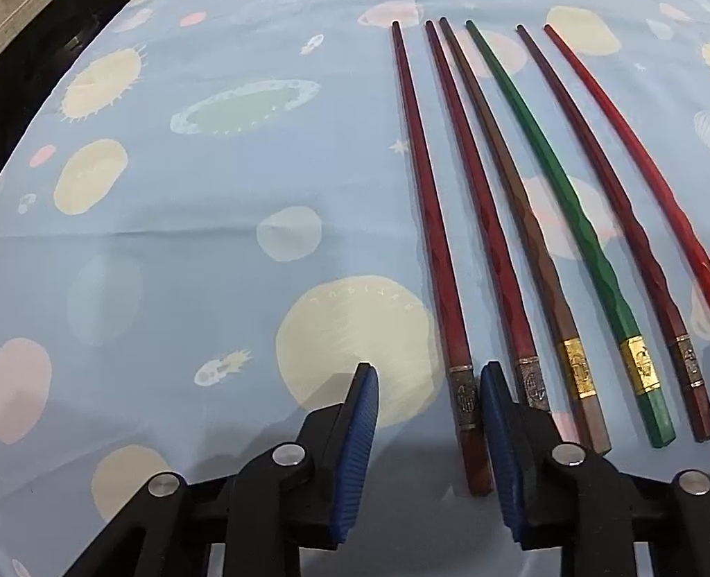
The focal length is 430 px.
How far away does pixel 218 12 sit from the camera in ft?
0.79

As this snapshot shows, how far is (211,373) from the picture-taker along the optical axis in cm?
13.5

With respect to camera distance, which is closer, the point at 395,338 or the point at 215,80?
the point at 395,338

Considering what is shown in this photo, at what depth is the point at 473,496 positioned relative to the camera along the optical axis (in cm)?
11.1

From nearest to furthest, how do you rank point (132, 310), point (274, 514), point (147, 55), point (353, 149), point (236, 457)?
point (274, 514) < point (236, 457) < point (132, 310) < point (353, 149) < point (147, 55)

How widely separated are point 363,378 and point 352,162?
3.63 inches

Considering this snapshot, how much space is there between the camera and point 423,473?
11.6cm

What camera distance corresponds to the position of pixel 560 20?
0.706 feet

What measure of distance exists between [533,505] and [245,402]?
93mm

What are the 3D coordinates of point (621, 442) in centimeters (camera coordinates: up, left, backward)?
(-5.2, -8.3, -11.2)

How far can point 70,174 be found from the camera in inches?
7.24

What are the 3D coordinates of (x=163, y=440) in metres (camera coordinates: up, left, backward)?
(-0.050, 0.065, -0.126)

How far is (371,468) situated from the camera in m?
0.12

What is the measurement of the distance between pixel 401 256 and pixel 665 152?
148 mm

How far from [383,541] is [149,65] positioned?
0.900ft

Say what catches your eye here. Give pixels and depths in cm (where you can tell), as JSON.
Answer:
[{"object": "counter", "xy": [10, 14]}, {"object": "blue planet-print tablecloth", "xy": [162, 243], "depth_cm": 15.9}, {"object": "green chopstick", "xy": [564, 200], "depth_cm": 15.1}]

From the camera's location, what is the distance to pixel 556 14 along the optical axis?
21.9 centimetres

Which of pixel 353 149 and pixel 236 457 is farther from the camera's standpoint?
pixel 353 149
